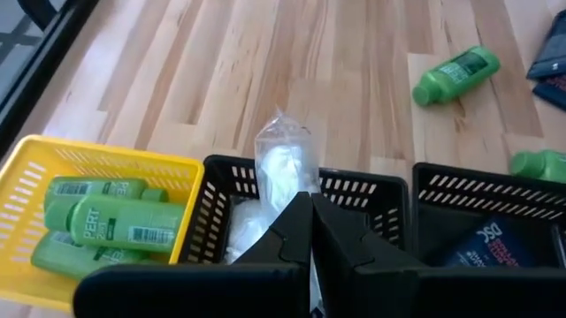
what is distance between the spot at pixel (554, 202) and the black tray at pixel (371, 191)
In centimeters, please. about 15 centimeters
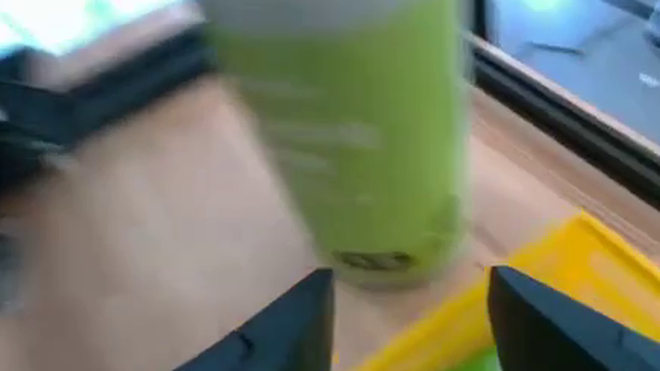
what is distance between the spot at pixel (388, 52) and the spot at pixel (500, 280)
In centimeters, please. about 9 centimeters
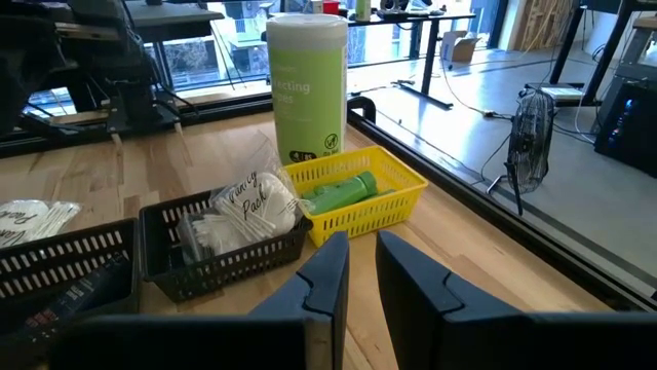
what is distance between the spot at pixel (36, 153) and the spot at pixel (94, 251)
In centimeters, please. about 38 centimeters
